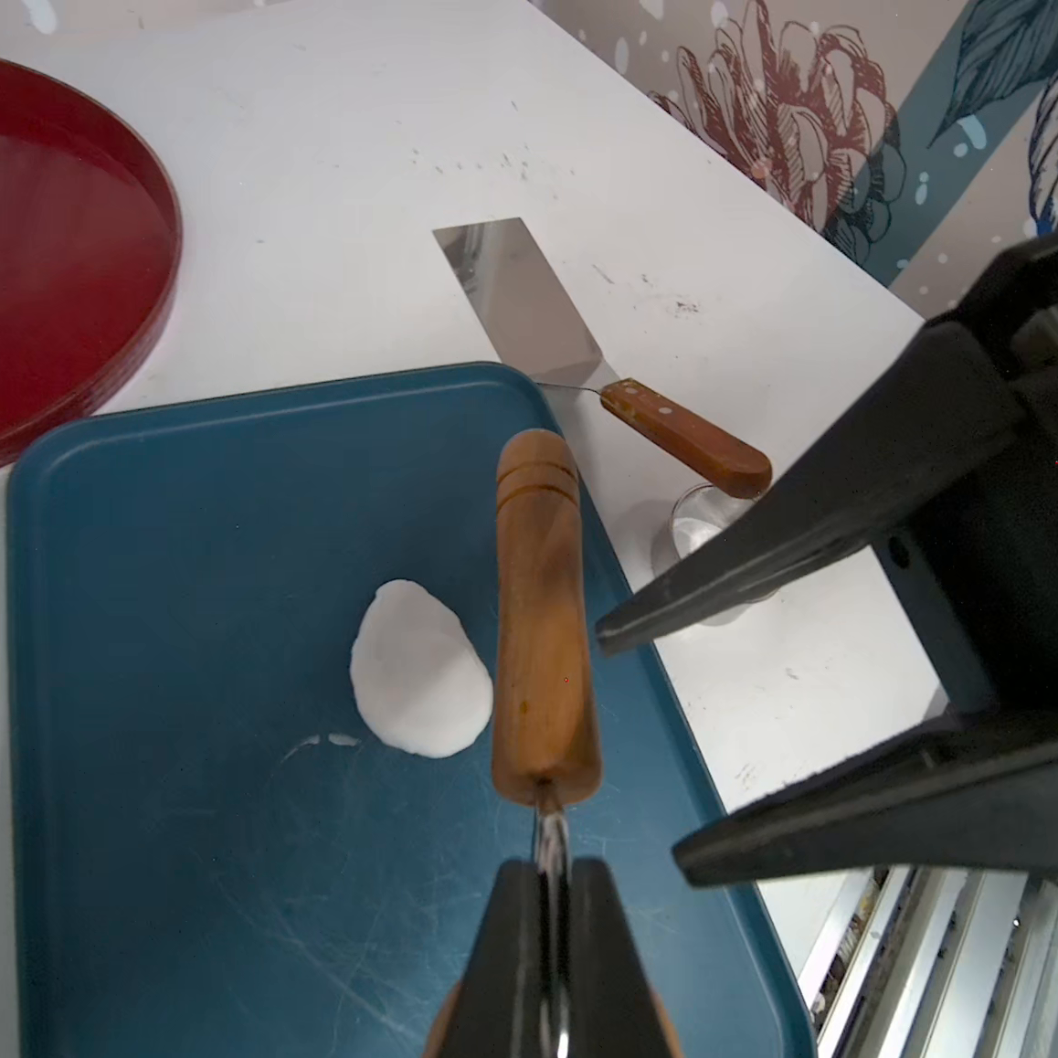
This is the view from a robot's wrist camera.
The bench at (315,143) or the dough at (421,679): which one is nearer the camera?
dough

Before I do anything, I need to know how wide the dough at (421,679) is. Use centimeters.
5.5

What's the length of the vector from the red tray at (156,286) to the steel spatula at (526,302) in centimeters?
22.3

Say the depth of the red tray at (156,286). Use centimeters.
35.8

